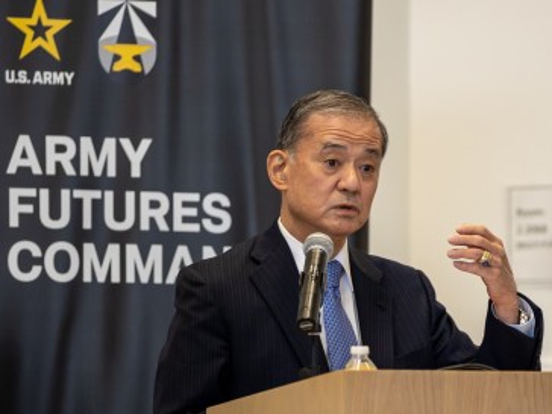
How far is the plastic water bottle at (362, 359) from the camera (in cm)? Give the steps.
Edge pixels: (344, 368), (377, 368)
Real span across the view ~ 6.0 cm
Apparent span = 377 - 344 = 33 px
Focal length ~ 2350 px
Depth = focal length * real span / apparent span = 2350 * 6.0 / 33 = 427.3 cm
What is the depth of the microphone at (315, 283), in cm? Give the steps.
Edge pixels: (319, 232), (310, 334)
Real span across the view ~ 22.2 cm
Apparent span = sqrt((319 - 310)**2 + (334 - 232)**2) = 102 px
Depth = focal length * real span / apparent span = 2350 * 22.2 / 102 = 511.5 cm
